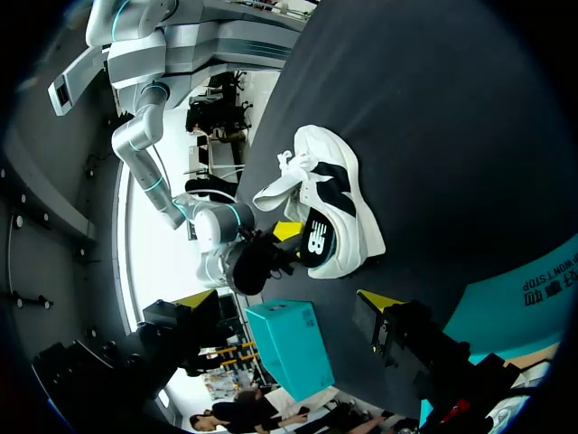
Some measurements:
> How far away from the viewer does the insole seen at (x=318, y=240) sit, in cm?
Depth: 26.7 cm.
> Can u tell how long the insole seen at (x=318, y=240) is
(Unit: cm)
7.4 cm.
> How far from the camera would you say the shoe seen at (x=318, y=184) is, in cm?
28.1 cm from the camera.
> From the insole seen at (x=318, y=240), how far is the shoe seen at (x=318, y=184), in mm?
Looks like 82 mm.
